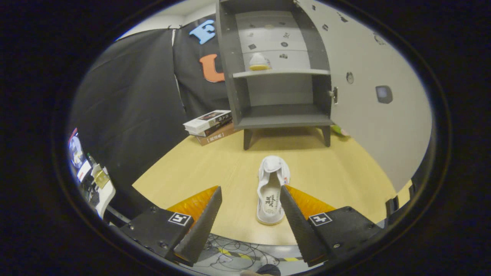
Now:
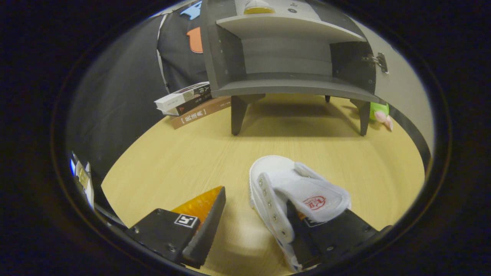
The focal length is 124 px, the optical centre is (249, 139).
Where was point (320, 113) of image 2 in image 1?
[301, 133]
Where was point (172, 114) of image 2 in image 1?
[200, 135]
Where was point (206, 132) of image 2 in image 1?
[227, 148]
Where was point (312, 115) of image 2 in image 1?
[296, 135]
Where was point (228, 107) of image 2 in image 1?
[240, 131]
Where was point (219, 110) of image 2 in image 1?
[233, 133]
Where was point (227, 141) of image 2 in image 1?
[240, 154]
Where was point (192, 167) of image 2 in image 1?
[223, 167]
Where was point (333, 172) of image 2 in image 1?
[302, 168]
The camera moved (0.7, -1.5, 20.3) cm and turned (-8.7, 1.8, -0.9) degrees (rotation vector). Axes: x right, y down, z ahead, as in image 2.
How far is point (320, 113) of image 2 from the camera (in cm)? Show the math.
Match in image 1: (301, 133)
Lens distortion: too large to triangulate
Depth by eye ≈ 37.2 cm
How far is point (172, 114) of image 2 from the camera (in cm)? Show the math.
Match in image 1: (200, 135)
Lens distortion: too large to triangulate
Depth by eye ≈ 36.1 cm
